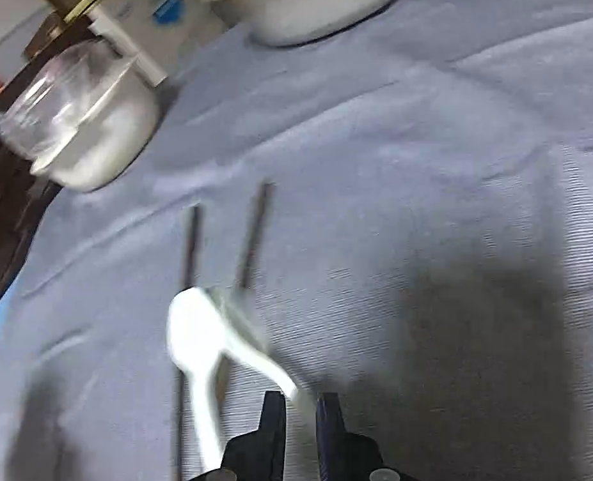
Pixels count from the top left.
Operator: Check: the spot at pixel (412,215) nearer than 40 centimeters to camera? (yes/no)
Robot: Yes
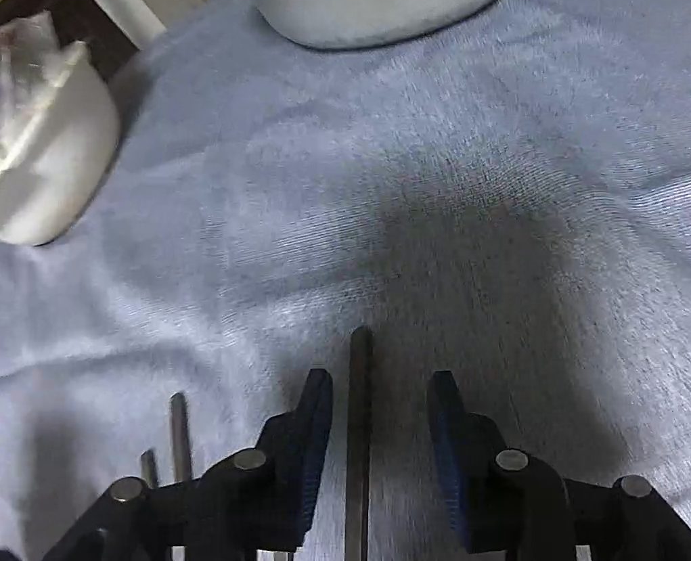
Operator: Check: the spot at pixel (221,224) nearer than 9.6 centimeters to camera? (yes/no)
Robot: No
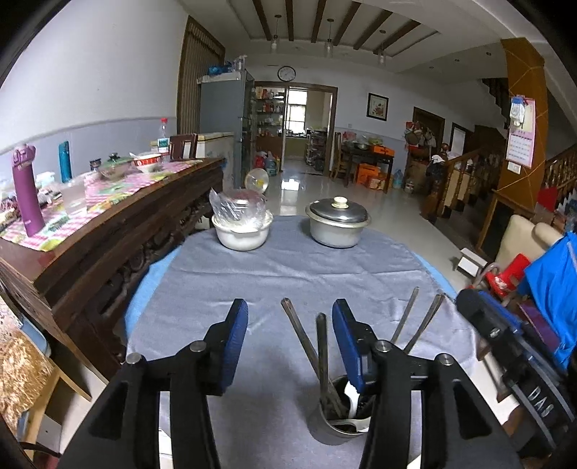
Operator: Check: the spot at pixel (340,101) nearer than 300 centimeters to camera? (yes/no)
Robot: No
